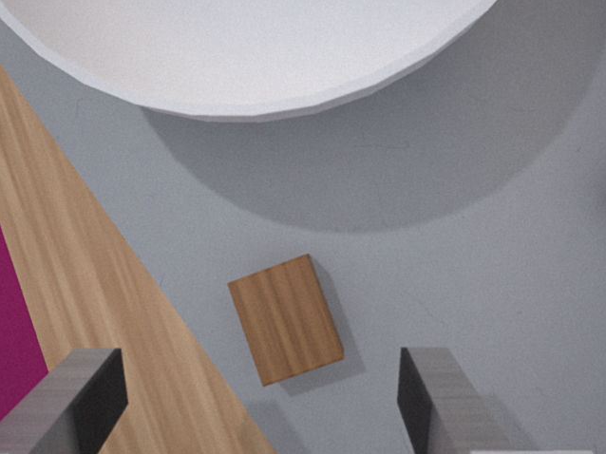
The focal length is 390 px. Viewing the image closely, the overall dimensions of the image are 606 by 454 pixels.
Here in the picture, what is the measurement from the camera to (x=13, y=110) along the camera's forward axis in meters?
0.169

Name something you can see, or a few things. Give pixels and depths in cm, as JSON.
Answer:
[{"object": "block", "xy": [286, 320], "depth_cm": 13.6}]

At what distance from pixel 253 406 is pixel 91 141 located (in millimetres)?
128

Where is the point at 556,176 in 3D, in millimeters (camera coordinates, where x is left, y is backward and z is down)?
(-94, -144, -19)

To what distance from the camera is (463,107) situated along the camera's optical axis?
149 millimetres

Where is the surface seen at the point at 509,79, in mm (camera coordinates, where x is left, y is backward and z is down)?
(-78, -148, -56)

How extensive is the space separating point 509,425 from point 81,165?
196 millimetres

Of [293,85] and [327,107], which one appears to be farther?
[293,85]

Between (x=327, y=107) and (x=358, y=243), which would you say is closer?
(x=327, y=107)

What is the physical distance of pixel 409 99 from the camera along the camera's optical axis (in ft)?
0.496

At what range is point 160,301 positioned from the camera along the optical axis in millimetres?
158

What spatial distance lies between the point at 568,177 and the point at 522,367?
72 millimetres

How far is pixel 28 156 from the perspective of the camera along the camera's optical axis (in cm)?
16.7

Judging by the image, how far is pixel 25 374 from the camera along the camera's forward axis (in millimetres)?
835

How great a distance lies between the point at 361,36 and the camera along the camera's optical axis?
14.4 centimetres

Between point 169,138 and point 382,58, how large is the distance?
0.293ft

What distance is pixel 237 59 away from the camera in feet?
0.494
